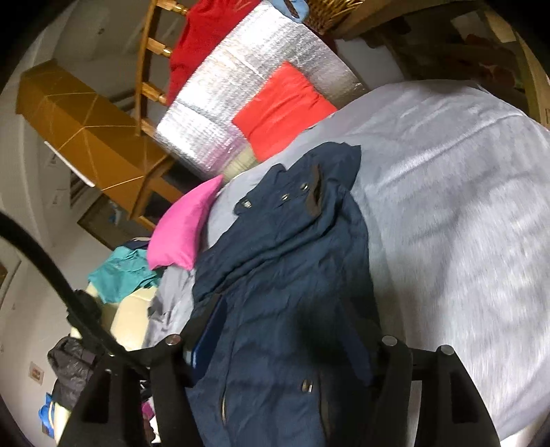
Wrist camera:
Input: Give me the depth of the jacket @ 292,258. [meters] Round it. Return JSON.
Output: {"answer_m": 0.30}
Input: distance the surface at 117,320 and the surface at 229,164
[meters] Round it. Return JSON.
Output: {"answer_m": 1.01}
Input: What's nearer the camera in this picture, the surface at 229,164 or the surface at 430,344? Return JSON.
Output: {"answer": "surface at 430,344"}
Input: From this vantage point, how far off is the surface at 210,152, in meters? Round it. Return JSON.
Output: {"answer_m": 1.06}
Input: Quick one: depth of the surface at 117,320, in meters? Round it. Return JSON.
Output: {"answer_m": 0.72}
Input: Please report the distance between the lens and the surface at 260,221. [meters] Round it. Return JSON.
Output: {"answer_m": 0.36}
